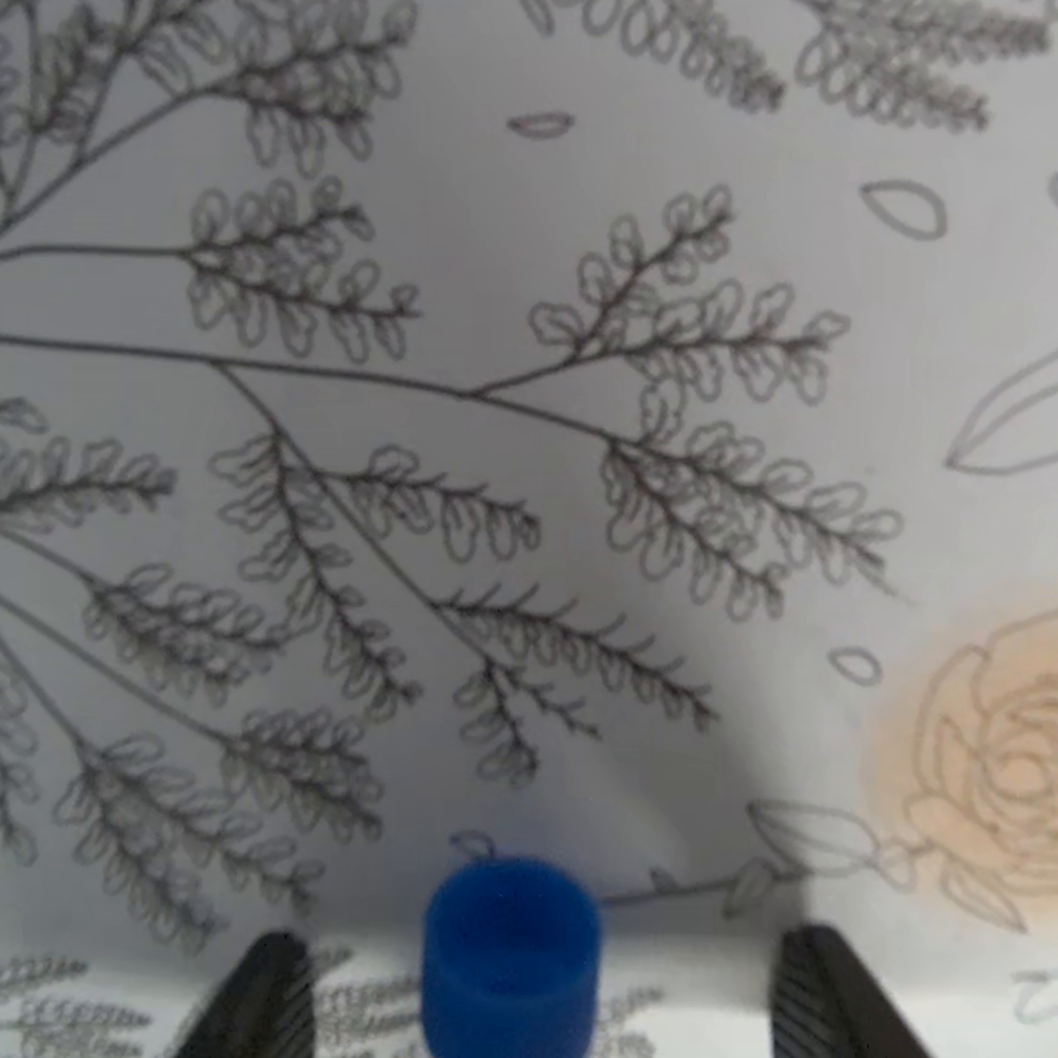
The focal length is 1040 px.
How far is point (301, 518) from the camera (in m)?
0.089
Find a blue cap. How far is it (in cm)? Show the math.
Position in the image: (510, 920)
Edges: (424, 974), (596, 983)
Size in pixels = √((596 - 424)² + (983 - 974)²) = 172 px
True size ≈ 1.4 cm
Depth = focal length · true size / size in pixels = 1040 · 1.4 / 172 = 8.5 cm
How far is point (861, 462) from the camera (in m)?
0.087
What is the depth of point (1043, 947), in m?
0.096
